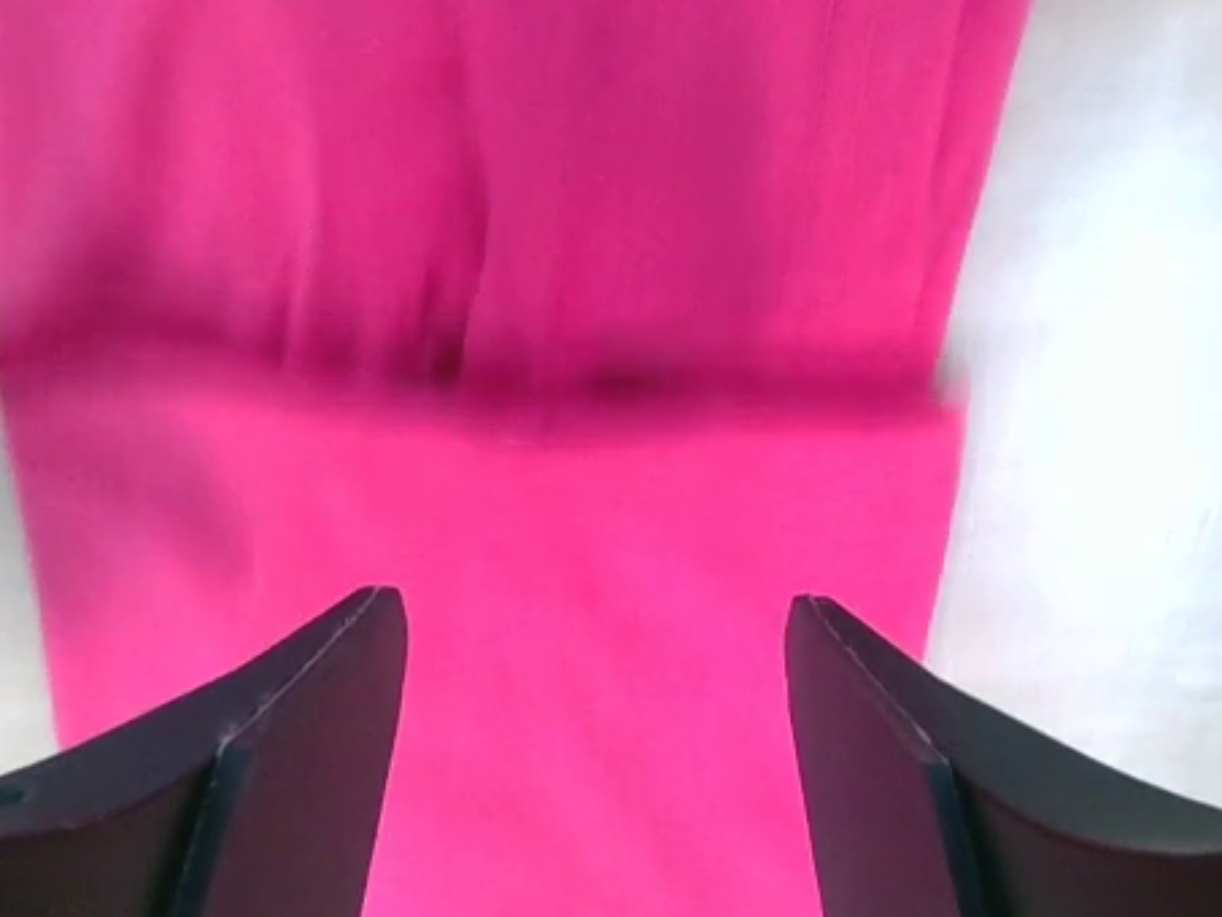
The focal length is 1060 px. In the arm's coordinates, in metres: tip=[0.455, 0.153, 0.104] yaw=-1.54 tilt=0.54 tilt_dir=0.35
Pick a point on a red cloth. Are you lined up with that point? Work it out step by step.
Red cloth: pixel (476, 211)
Spot straight below the gripper: (659, 453)
Error right in the picture ≈ -0.039 m
Error up in the picture ≈ 0.046 m
Picture right, in the arm's axes = (cos(yaw), sin(yaw)) = (cos(-1.54), sin(-1.54)) = (0.031, -1.000)
Picture up, in the arm's axes = (-sin(yaw), cos(yaw)) = (1.000, 0.031)
Move = error right × picture right + error up × picture up = -0.039 × (0.031, -1.000) + 0.046 × (1.000, 0.031) = (0.045, 0.040) m
New position = tip + move = (0.455, 0.153) + (0.045, 0.040) = (0.500, 0.193) m
Length of the move = √(0.045² + 0.040²) = 0.060 m
Lined up (within 0.02 m)? 0.060 ≥ 0.02, so no
